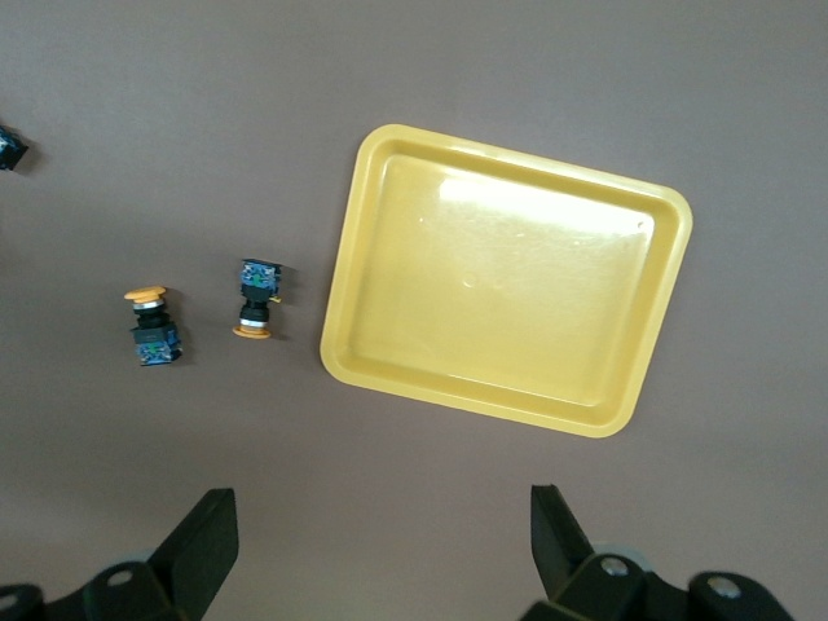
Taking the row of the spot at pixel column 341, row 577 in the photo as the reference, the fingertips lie above it.
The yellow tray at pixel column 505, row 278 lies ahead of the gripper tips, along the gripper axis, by 368 millimeters.
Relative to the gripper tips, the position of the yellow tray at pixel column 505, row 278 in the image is higher.
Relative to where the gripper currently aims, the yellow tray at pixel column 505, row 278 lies 106 millimeters to the right and 53 millimeters up.
